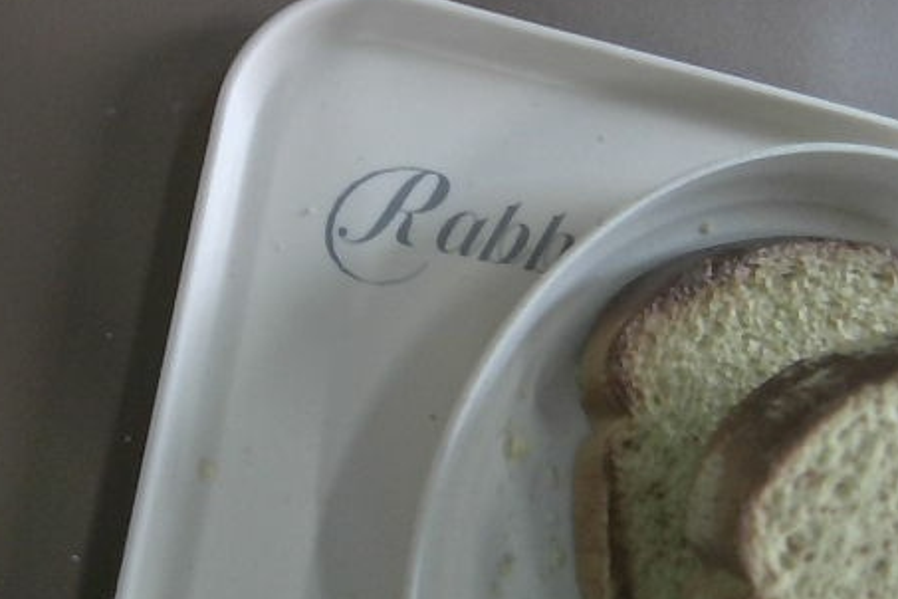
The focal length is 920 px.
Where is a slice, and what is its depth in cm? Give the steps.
Position in the image: (706, 328)
Opposite edges: (577, 540), (853, 244)
Size in pixels = √((853 - 577)² + (540 - 244)²) = 405 px
Actual size ≈ 7.8 cm
Depth = focal length · actual size / size in pixels = 920 · 7.8 / 405 = 17.7 cm
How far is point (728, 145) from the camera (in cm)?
23.3
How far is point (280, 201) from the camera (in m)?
0.20
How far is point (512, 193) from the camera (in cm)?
21.7
